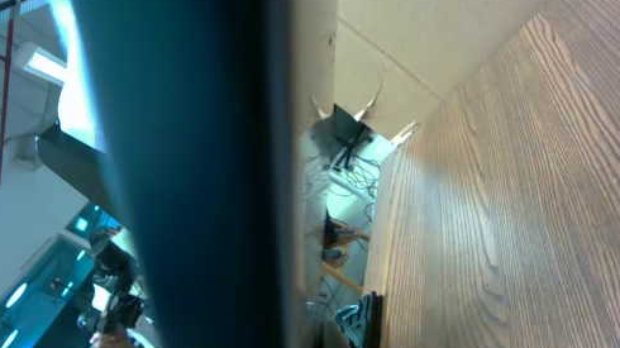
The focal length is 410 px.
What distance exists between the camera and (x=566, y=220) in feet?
1.299

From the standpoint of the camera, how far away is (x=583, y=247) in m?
0.361

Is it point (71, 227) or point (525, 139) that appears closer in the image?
point (525, 139)

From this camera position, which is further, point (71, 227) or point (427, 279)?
point (71, 227)

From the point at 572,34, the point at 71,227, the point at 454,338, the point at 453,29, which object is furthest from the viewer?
the point at 71,227

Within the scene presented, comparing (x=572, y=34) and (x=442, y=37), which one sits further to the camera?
(x=442, y=37)

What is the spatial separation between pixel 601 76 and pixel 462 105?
0.925 ft

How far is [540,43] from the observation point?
62.9 centimetres

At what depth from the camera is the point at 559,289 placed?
0.359m

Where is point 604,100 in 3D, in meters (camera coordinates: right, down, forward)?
(0.322, -0.080, 0.444)

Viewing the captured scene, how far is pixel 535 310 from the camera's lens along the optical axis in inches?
14.47

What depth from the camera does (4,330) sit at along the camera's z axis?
3.754 m

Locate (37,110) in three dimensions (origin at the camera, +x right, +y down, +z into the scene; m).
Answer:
(-2.698, -0.625, 4.052)

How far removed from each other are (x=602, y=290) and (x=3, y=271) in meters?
4.831

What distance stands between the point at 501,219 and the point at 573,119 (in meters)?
0.141

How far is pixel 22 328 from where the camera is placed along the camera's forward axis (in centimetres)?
380.5

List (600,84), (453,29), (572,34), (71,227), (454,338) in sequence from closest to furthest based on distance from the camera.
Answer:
(454,338)
(600,84)
(572,34)
(453,29)
(71,227)

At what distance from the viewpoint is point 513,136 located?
0.555 m

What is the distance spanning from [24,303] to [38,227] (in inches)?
29.17

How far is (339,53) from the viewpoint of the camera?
83.2 cm

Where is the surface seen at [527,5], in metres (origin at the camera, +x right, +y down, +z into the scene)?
(0.371, -0.287, 0.699)

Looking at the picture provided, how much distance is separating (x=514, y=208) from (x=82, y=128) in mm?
443

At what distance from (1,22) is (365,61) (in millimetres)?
3601
